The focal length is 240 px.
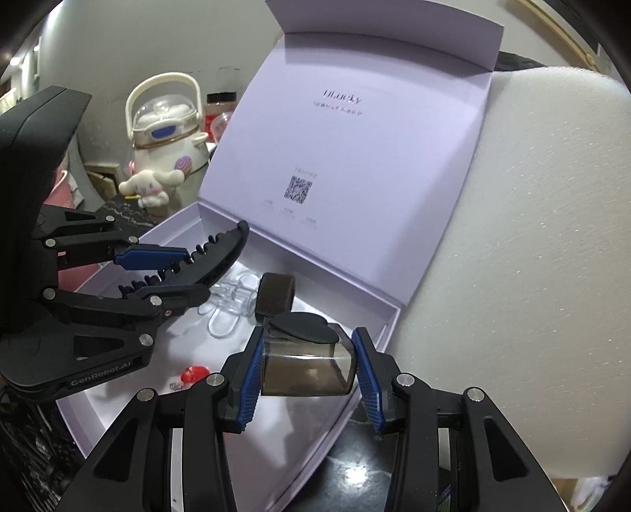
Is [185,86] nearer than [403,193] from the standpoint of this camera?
No

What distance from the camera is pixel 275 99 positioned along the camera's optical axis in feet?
0.609

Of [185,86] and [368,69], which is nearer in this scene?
[368,69]

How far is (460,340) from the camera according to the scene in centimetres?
11.3

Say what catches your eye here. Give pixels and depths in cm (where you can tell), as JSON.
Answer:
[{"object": "clear clip", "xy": [229, 307]}, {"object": "box", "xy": [378, 334]}, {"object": "white foam sheet", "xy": [532, 236]}, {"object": "black heart", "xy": [303, 324], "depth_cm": 10.2}, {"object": "smoky translucent case", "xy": [306, 366], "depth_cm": 9.6}]

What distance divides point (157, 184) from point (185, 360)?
178mm

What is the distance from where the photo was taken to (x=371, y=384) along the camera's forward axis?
79mm

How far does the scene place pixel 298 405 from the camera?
0.162 m

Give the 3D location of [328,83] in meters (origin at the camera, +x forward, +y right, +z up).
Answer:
(0.166, 0.015, 0.161)

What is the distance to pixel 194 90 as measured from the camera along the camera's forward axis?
210 mm

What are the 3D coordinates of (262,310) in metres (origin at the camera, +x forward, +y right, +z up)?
(0.179, -0.036, -0.032)

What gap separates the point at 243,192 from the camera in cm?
20.4

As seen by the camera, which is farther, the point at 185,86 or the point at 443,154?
the point at 185,86

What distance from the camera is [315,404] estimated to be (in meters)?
0.163

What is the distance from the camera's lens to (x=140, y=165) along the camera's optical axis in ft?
0.663

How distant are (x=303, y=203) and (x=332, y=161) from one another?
0.040 metres

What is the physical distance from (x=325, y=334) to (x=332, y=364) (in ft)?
0.044

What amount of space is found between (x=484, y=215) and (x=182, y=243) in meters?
0.267
